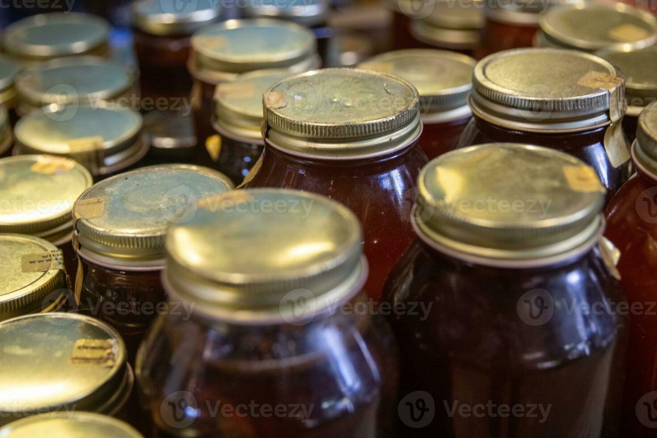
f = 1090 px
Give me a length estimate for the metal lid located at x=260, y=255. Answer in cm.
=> roughly 7.2 cm
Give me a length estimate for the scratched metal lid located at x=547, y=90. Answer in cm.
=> roughly 7.1 cm
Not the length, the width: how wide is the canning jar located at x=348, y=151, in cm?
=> roughly 9.2 cm
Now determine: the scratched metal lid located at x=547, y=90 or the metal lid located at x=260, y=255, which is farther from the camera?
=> the scratched metal lid
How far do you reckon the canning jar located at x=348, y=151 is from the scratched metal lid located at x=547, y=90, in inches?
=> roughly 4.0 in
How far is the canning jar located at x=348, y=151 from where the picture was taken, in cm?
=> roughly 47.8 cm
